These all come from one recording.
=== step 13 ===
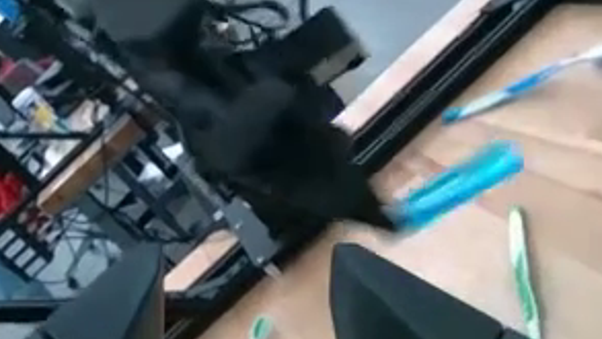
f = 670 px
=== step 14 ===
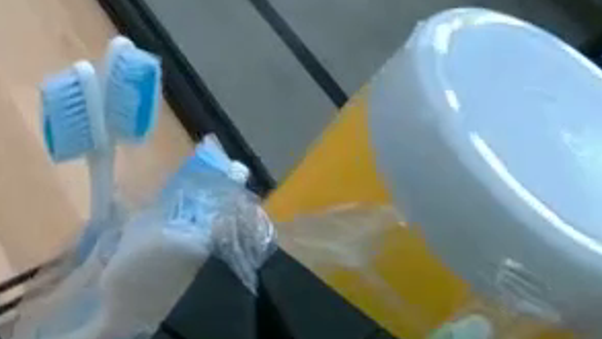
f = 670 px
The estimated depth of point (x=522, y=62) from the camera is 22.8cm.
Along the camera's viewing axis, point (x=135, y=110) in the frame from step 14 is 17.8cm out.
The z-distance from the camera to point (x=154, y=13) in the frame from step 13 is 36.3cm.
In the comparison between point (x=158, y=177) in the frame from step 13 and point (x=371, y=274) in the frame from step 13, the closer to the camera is point (x=371, y=274) in the frame from step 13.
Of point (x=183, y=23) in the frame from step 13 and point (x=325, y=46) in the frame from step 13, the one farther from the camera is point (x=325, y=46) in the frame from step 13.
